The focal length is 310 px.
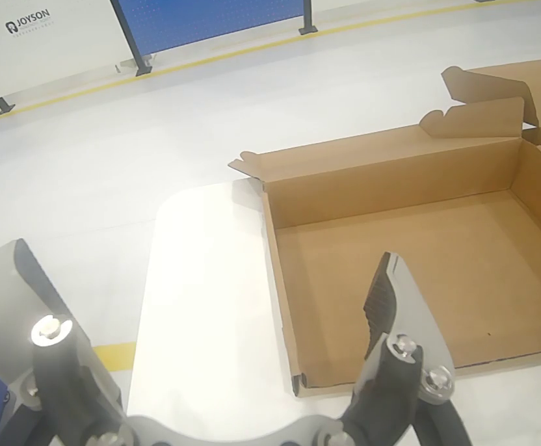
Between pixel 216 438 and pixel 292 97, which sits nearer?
pixel 216 438

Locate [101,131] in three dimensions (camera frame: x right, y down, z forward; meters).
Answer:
(-1.232, -0.676, 2.173)

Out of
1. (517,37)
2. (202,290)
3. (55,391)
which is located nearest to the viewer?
(55,391)

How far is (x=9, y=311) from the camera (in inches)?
2.81

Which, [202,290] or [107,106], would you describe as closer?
[202,290]

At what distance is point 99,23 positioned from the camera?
248.9cm

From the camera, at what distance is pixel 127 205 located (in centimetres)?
160.4

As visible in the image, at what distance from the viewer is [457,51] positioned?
2238 mm

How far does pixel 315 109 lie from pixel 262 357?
6.174 feet

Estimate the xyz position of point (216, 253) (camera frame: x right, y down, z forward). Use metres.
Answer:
(-0.071, 0.040, 0.404)

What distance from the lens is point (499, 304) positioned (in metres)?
0.318

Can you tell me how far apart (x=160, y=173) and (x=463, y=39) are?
232.3cm

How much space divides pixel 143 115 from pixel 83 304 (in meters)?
1.545

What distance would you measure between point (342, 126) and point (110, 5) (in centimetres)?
216.4

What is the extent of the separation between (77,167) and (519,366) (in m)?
2.254

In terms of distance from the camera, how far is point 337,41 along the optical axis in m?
2.597

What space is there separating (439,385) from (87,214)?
1.835 m

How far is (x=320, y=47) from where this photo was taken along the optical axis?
8.485 ft

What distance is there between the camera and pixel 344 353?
0.299 m

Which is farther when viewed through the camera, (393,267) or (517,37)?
(517,37)

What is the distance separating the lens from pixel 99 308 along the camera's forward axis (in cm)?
119.7

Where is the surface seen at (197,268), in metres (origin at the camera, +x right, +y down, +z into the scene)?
(-0.093, 0.058, 0.390)

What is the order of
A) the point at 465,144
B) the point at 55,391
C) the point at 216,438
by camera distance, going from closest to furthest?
the point at 55,391, the point at 216,438, the point at 465,144
